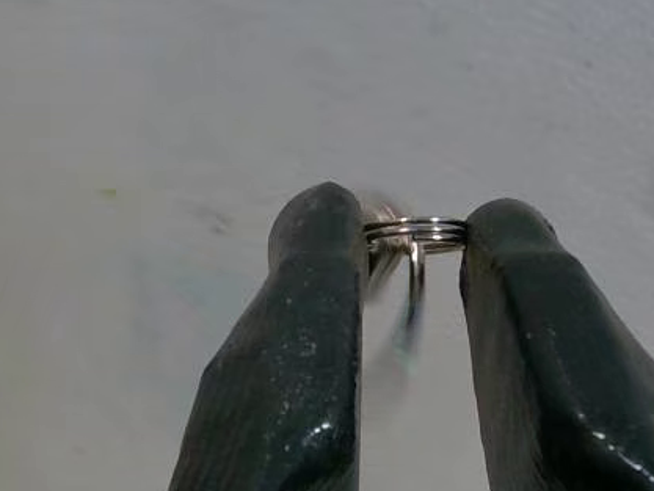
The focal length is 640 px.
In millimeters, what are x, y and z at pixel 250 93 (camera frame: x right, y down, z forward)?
(-37, -73, 304)

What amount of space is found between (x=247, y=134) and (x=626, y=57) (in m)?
0.175

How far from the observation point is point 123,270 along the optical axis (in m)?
0.391

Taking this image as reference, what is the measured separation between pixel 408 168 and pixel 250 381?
230 mm

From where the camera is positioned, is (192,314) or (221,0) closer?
(221,0)

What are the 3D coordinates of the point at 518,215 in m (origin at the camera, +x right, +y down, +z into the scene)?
(0.028, -0.004, 0.093)

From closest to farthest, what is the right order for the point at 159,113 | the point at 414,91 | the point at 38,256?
the point at 414,91 < the point at 159,113 < the point at 38,256

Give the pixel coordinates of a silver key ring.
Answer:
[414,232]

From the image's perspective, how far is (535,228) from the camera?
3.49 inches

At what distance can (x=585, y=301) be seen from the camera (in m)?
0.068

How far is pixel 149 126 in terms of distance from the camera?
1.112 ft

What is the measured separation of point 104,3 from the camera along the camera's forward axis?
0.321 metres

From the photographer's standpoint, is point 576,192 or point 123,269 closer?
point 576,192

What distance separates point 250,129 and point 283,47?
0.045 m

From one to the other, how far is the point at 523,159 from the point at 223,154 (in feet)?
0.491

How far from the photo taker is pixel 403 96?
0.270 metres

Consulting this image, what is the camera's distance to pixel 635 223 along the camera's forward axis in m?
0.248

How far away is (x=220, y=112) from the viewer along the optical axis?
0.315 m
